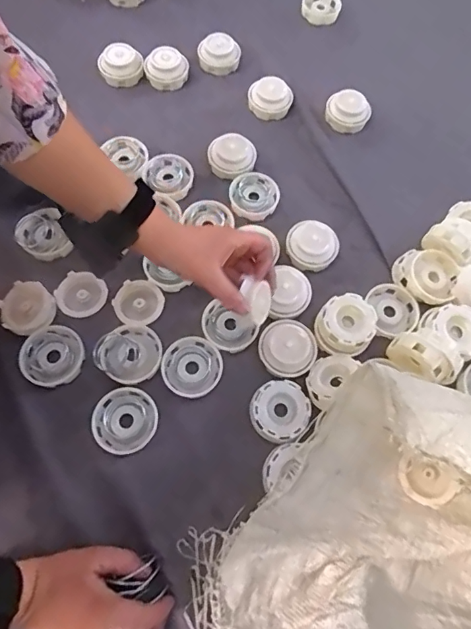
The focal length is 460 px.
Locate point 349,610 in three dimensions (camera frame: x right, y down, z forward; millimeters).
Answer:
(90, 232, 382)

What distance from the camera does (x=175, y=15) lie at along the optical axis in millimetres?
729

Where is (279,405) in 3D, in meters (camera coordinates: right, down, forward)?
(0.046, 0.093, 0.486)

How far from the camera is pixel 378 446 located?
0.446m

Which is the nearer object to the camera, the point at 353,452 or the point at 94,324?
the point at 353,452

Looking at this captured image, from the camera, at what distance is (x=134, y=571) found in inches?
16.27

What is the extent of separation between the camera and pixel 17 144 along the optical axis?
0.348 meters

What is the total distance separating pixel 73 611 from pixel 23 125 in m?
0.377

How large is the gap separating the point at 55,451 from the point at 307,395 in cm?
25.4

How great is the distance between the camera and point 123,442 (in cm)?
46.5

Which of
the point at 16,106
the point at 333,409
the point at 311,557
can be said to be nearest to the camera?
the point at 16,106

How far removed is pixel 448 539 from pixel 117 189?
0.418 meters

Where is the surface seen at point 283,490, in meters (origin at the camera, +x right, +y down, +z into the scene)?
(0.045, 0.162, 0.442)

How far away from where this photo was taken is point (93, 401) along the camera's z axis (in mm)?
478

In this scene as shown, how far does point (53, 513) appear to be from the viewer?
1.492ft

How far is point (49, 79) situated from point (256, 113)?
1.081 feet

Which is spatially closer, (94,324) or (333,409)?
(333,409)

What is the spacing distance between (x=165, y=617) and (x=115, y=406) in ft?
0.605

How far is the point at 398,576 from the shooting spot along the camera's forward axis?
16.28 inches

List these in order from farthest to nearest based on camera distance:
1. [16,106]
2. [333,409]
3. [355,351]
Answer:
[355,351]
[333,409]
[16,106]

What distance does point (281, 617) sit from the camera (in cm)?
41.2

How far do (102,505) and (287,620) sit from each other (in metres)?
0.190

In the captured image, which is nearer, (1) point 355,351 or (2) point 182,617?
(2) point 182,617
